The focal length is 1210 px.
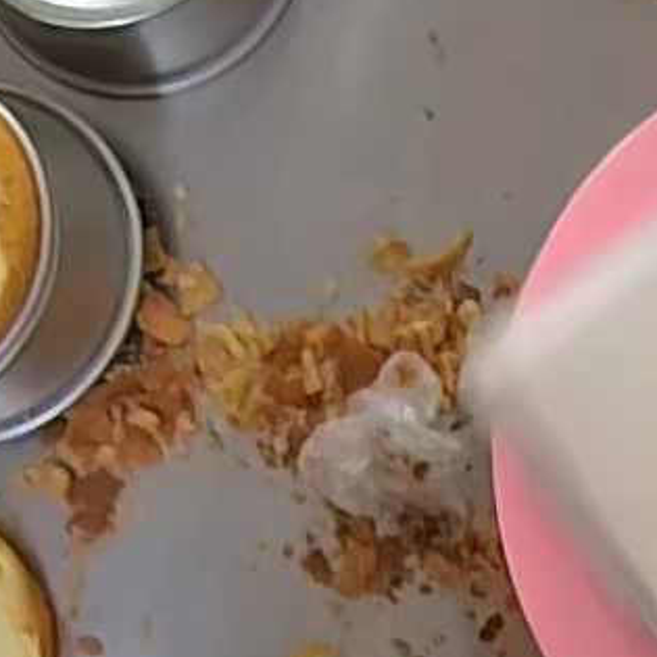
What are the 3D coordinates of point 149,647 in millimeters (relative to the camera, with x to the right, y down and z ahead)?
(-79, 141, 560)

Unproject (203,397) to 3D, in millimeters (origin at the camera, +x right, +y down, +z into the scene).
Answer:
(-57, 31, 565)

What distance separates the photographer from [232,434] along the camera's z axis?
0.565 m

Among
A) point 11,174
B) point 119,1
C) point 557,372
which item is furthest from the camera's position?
point 119,1

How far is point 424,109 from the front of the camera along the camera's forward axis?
0.567 m

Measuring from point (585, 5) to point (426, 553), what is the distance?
0.266 m

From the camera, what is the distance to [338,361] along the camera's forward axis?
1.827ft

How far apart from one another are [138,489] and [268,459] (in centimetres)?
6.1

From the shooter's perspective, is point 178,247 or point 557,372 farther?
point 178,247

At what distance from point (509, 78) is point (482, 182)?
51 millimetres

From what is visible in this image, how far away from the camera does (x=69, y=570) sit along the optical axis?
0.570 meters

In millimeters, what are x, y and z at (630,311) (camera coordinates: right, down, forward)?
(102, -6, 405)

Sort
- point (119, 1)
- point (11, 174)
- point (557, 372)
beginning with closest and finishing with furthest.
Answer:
point (557, 372)
point (11, 174)
point (119, 1)

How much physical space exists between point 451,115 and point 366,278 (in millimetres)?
87

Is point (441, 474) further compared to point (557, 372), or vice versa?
point (441, 474)

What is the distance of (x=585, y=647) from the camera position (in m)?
0.427

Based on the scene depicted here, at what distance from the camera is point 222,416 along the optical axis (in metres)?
0.565

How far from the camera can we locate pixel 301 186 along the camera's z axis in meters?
0.574

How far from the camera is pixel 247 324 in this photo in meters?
0.565

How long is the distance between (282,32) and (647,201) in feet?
0.790

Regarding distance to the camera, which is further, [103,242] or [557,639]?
[103,242]

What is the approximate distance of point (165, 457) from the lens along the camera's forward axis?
56.8 cm

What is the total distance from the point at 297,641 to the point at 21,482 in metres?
0.145
